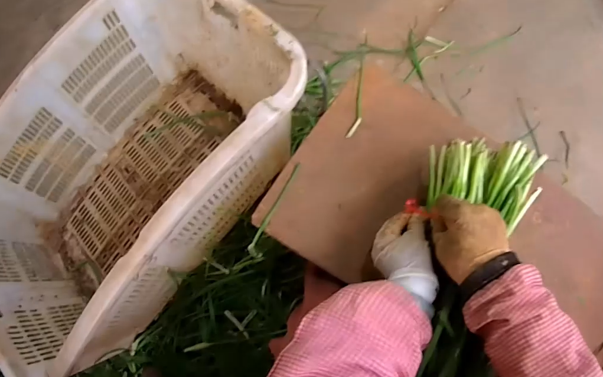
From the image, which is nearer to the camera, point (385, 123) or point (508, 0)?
point (385, 123)

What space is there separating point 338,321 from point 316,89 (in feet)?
2.11

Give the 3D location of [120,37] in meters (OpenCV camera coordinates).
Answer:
(-0.403, -0.321, 0.660)

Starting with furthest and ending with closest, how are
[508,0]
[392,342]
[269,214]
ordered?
[508,0] > [269,214] > [392,342]

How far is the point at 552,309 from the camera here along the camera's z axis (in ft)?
0.80

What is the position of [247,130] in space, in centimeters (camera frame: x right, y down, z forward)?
(-6.8, -7.1, 44.6)

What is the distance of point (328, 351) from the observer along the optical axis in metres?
0.29

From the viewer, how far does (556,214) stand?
0.44 meters

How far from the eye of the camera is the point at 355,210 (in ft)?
1.57

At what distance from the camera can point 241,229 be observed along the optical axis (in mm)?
741

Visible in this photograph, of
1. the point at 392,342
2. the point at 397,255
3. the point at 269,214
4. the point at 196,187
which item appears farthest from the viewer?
the point at 269,214

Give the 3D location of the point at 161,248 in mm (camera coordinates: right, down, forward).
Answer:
(-207, 80, 495)

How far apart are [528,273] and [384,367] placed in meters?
0.15

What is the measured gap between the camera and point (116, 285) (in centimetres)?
41.2

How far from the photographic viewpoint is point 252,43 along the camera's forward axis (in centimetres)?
54.9

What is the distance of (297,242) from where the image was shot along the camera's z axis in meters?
0.47

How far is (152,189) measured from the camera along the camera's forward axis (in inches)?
31.68

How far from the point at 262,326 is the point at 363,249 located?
0.28m

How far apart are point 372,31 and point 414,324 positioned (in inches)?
32.80

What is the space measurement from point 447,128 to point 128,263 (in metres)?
0.48

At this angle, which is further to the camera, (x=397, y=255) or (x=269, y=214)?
(x=269, y=214)

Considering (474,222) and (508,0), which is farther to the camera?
(508,0)

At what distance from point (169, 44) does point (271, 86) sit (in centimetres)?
33.6
